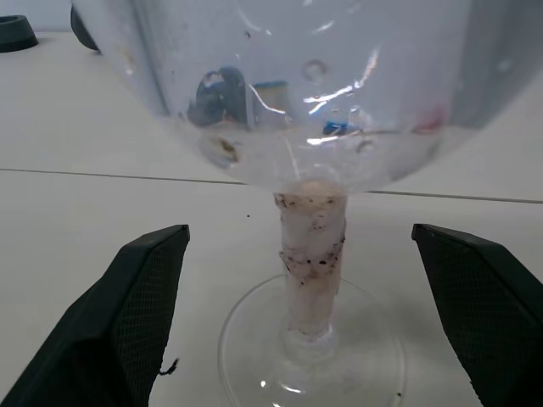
> Checking: how far is pixel column 495, row 387 from my camera right now? Round it.
7 cm.
> Checking: how far is pixel column 250, row 358 from my camera right now? Round it.
13 cm.
> Checking: how far is pixel column 131, row 262 from my camera right now? Round it.
7 cm.
> Checking: how far is pixel column 535, row 309 from my camera right now? Round it.
6 cm.
> Checking: how far is pixel column 383, row 363 from my camera right now? Round it.
12 cm.
> Checking: how far is pixel column 468, row 256 from my camera right now? Round it.
8 cm.
> Let me know whether pixel column 301, row 383 is farther from the camera than 6 cm. Yes or no?
Yes.
> how far between pixel column 301, row 383 and pixel column 131, row 262
Round it.
8 cm.
